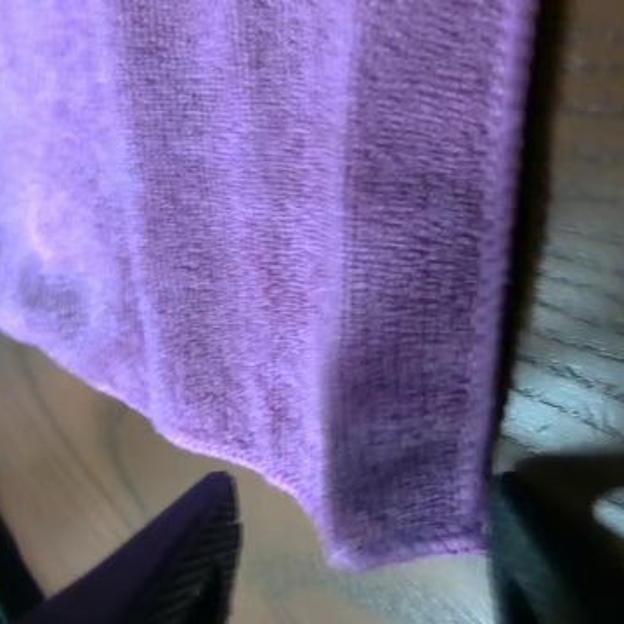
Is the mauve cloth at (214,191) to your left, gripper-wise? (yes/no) yes
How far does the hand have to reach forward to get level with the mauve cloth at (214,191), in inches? 2.3 in
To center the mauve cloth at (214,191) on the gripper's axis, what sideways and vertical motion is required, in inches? left: 1.4 in and up: 1.6 in
